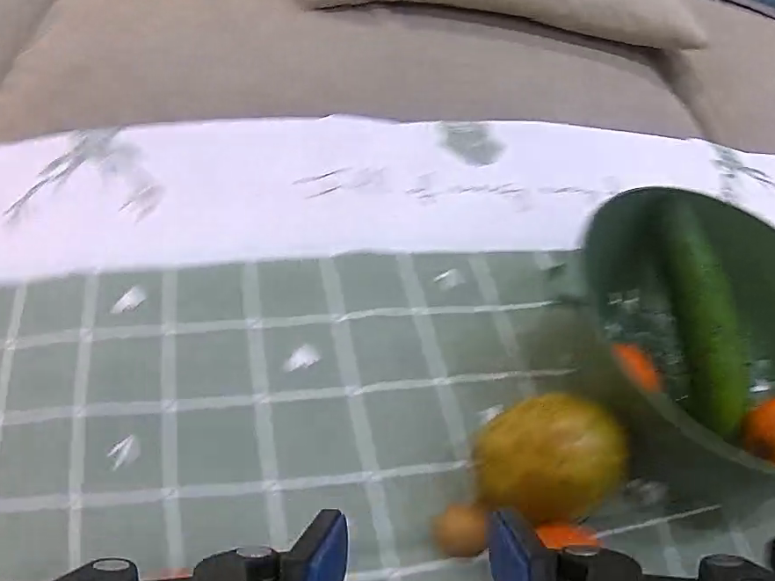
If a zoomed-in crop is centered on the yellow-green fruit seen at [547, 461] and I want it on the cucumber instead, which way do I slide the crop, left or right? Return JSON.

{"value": "right"}

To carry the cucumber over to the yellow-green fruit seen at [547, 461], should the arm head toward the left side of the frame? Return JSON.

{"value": "yes"}

